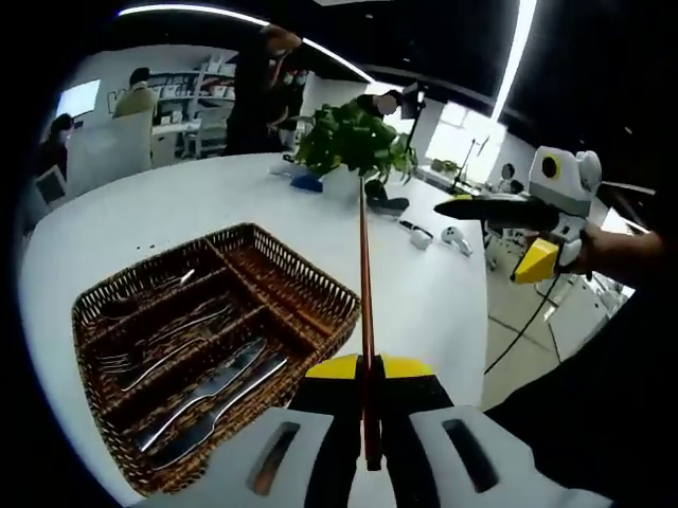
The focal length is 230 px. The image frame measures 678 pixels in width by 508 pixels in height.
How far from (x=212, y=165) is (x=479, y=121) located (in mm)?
5240

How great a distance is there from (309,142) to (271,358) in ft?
1.902

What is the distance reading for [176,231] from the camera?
0.341 meters

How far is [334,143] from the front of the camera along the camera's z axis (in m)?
0.556

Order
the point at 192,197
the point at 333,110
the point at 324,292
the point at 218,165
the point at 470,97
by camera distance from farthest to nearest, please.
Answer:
the point at 470,97
the point at 218,165
the point at 333,110
the point at 192,197
the point at 324,292

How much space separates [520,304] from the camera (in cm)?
207.2

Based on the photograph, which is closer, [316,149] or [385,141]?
[385,141]

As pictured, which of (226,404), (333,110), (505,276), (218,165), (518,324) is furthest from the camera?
(505,276)

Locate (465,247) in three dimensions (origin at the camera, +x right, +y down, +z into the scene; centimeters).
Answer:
(34.1, -4.5, 67.8)

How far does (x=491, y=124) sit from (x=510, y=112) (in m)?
0.884

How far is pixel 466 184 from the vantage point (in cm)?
263.1

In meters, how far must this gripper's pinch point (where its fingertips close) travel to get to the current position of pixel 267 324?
0.165

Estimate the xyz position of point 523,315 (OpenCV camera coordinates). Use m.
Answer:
(1.736, 0.588, 1.884)

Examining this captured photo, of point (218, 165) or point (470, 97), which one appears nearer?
point (218, 165)

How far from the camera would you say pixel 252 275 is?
12.65 inches

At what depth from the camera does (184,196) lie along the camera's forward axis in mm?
456

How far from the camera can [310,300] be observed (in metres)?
0.320

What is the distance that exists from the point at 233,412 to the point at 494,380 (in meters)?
1.569

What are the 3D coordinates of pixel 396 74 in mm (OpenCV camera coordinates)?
(777, -4103, 3618)

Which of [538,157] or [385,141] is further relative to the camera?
[385,141]

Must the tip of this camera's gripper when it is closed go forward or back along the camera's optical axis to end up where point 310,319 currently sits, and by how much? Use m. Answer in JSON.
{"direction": "forward", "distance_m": 0.161}

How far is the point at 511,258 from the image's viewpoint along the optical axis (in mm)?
3290

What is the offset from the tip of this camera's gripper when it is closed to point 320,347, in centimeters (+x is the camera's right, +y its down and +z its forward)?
(-3.9, 3.7, 8.8)

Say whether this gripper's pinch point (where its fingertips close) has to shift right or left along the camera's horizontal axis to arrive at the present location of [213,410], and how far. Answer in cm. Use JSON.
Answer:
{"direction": "left", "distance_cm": 14.5}

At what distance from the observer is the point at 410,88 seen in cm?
152.2

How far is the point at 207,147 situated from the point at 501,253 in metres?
4.572

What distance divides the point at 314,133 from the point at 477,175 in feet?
15.718
